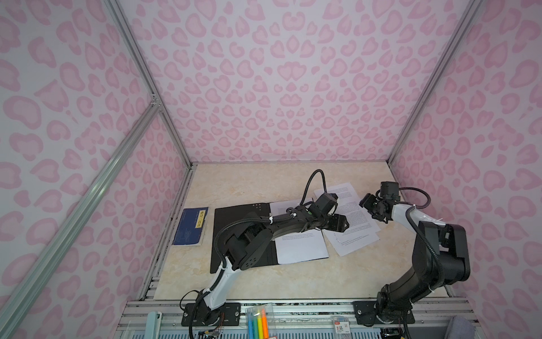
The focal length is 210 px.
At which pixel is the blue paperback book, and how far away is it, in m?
(190, 227), 0.956 m
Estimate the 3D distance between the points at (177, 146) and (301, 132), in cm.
68.0
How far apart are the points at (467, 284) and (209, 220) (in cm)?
106.3
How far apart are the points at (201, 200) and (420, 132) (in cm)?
112.4
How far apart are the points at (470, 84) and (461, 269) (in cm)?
68.0
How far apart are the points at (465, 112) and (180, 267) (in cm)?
125.1
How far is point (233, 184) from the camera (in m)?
1.136
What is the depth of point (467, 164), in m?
0.777
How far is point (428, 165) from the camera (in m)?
0.973
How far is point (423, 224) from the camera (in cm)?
49.4
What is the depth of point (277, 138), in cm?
114.3
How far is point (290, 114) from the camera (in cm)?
104.4
